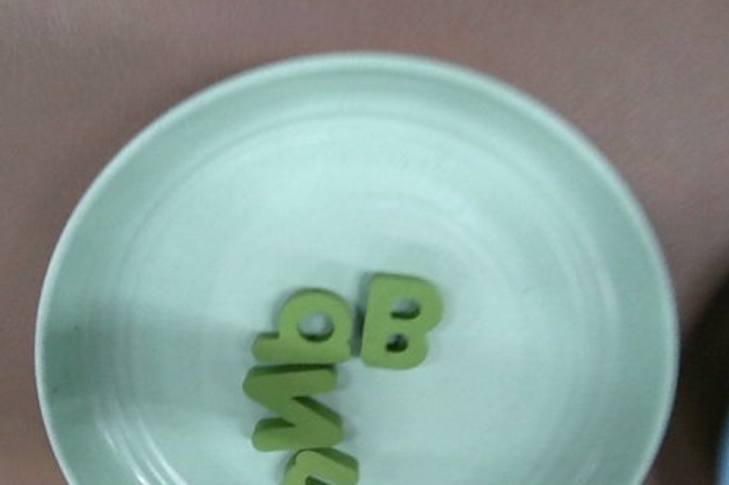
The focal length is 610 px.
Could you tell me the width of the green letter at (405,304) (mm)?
22 millimeters
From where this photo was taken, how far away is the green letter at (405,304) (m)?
0.201 meters
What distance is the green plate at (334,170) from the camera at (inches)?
7.3 inches
